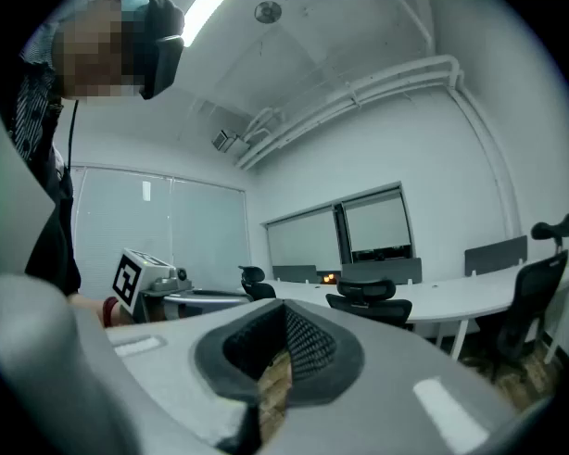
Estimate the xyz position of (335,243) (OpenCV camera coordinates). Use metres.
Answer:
(0.674, 0.210, 1.791)

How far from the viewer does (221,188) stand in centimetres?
213.6

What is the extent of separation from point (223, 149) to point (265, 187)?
104.7 cm

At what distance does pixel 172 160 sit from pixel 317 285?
8.790 ft

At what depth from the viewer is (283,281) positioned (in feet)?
6.893

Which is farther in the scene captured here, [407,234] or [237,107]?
[237,107]

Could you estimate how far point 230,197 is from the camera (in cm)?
223.7

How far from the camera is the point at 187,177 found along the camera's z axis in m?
1.733

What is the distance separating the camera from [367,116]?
1.372 meters

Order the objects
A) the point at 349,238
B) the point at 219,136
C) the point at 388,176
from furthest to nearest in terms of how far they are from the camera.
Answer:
the point at 219,136
the point at 349,238
the point at 388,176

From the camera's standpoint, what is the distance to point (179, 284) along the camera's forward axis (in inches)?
6.77

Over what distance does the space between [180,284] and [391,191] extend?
1.931 meters

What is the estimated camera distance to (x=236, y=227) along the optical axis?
222.5cm

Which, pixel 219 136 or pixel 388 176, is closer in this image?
pixel 388 176

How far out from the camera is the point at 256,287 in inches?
48.67

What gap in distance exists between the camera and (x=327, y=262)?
1840 mm

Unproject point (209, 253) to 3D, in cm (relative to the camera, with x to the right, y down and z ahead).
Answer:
(-105.6, 36.6, 181.7)

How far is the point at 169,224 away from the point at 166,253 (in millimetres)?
366

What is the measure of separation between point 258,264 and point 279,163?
1.823m

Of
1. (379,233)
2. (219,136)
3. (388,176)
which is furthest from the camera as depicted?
(219,136)

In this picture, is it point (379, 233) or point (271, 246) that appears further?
point (271, 246)

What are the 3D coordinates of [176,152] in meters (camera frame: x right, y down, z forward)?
(-1.639, -1.149, 1.661)

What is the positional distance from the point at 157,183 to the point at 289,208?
1935 mm
